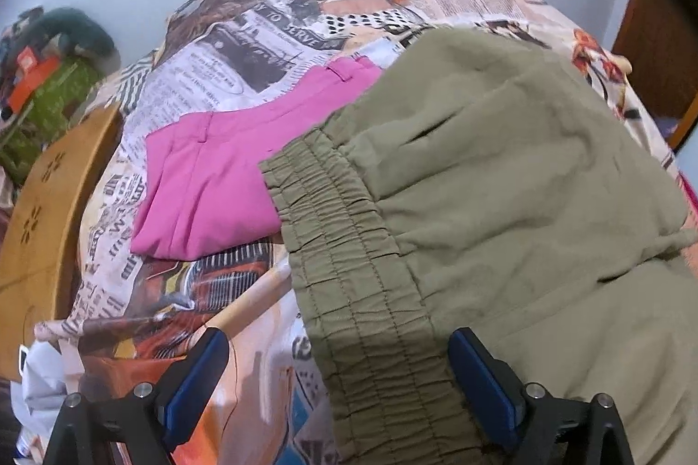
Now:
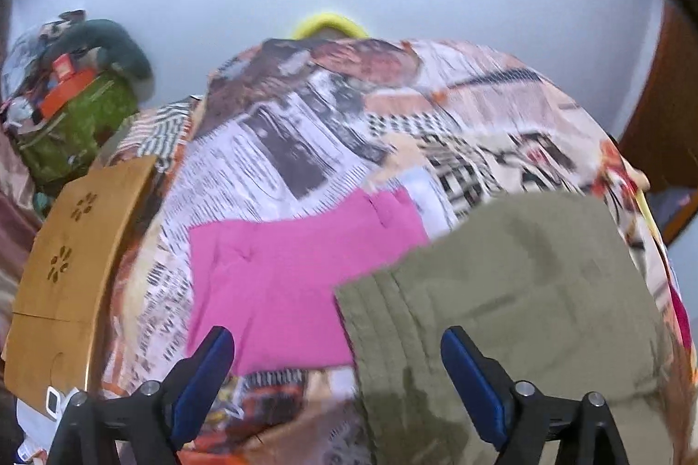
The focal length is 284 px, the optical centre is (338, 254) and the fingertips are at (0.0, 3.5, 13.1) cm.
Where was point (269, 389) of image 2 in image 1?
[225, 270]
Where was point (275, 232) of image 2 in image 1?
[232, 117]
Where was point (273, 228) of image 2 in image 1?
[231, 114]
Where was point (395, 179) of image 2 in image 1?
[356, 53]
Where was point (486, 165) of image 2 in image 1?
[449, 29]
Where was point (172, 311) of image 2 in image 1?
[125, 212]
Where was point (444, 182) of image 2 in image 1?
[405, 43]
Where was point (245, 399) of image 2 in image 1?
[196, 287]
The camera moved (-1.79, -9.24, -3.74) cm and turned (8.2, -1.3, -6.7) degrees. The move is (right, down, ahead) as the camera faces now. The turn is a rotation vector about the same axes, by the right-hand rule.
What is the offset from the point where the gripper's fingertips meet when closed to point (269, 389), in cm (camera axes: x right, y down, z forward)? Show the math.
In image 1: (225, 270)
Lens distortion: too large to triangulate
Depth ≈ 23.2 cm
Right of the camera ≈ -6.3 cm
Down from the camera ≈ 12.4 cm
From the fingertips = (right, down, depth) − fingertips = (-6.3, 12.4, 23.2) − (0.0, 3.5, 13.1) = (-6.3, 8.9, 10.1) cm
Between the fingers? no
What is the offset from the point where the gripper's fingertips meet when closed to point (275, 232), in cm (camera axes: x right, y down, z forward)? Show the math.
In image 1: (232, 117)
Lens distortion: too large to triangulate
Depth ≈ 31.4 cm
Right of the camera = (x − centre x) × depth ÷ focal length = (275 − 338) × 31.4 ÷ 284 = -7.0 cm
Down from the camera = (y − centre y) × depth ÷ focal length = (232 − 254) × 31.4 ÷ 284 = -2.4 cm
From the fingertips = (right, down, depth) − fingertips = (-7.0, -2.4, 31.4) − (0.0, 3.5, 13.1) = (-7.0, -5.9, 18.3) cm
Between the fingers? no
